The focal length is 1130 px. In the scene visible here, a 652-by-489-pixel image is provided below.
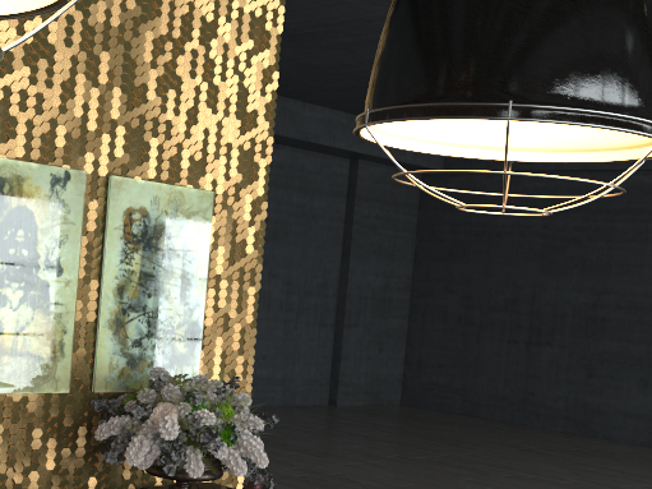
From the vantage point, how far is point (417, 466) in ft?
40.0

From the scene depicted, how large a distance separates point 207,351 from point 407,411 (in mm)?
11944

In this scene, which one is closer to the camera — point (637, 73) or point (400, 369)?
point (637, 73)

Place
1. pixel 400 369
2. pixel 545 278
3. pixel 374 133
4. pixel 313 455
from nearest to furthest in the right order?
pixel 374 133
pixel 313 455
pixel 545 278
pixel 400 369

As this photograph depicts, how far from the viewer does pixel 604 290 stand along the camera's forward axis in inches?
656

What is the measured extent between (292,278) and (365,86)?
368 centimetres

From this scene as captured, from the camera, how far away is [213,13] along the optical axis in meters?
6.03

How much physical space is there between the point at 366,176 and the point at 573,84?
1573 centimetres

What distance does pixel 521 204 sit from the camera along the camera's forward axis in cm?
1762

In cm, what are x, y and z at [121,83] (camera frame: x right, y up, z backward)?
(-101, 79, -558)

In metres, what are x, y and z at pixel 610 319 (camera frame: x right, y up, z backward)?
(4.01, -1.09, -16.55)

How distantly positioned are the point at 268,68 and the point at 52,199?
1669 mm

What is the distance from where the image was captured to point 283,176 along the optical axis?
16569mm

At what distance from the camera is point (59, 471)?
537 cm

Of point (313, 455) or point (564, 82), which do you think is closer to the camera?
point (564, 82)

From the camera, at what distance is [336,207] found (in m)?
17.5

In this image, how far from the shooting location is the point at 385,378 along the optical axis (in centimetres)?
1838

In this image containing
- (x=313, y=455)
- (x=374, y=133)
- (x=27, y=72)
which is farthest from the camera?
(x=313, y=455)

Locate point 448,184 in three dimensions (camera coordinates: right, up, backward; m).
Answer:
(1.93, 0.94, -18.50)

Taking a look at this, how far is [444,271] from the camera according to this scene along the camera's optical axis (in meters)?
18.4

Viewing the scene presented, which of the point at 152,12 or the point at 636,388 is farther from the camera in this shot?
the point at 636,388

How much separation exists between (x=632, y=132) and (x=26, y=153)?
365cm

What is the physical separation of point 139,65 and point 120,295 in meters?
1.15
